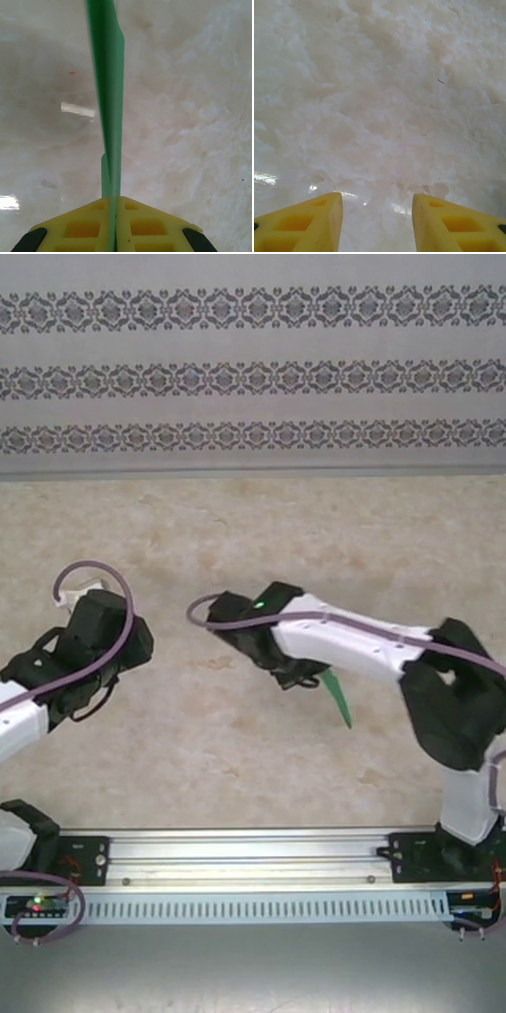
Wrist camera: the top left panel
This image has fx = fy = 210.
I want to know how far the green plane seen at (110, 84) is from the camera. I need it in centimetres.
It's 17.5 cm away.
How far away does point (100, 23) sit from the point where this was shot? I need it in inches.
Depth: 6.4 in.
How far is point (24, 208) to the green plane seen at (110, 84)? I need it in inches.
~4.7 in
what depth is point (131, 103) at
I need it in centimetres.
Maybe 18.7 cm.
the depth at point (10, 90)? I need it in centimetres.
12.8 cm from the camera.
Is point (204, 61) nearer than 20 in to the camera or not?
yep
